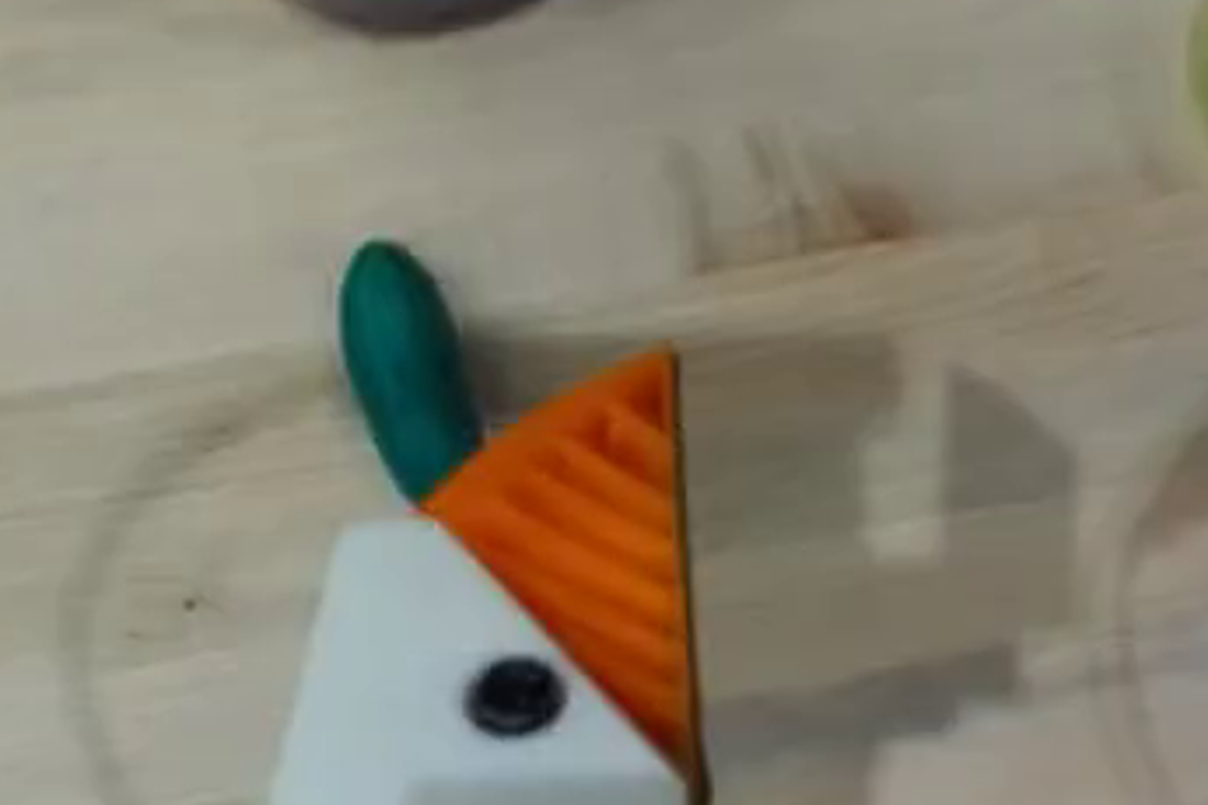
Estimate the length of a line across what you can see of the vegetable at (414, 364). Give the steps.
Physical size ≈ 3.5 cm
Edges: (352, 383), (463, 351)
Size in the image = √((463 − 352)² + (383 − 351)²) = 116 px
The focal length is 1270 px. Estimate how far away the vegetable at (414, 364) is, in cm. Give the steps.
Distance = focal length × physical size ÷ size in the image = 1270 × 3.5 ÷ 116 = 38.3 cm
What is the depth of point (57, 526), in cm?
40.5
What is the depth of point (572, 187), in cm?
43.7
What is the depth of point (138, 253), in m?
0.423
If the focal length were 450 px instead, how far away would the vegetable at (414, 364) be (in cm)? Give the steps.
Distance = focal length × physical size ÷ size in the image = 450 × 3.5 ÷ 116 = 13.6 cm
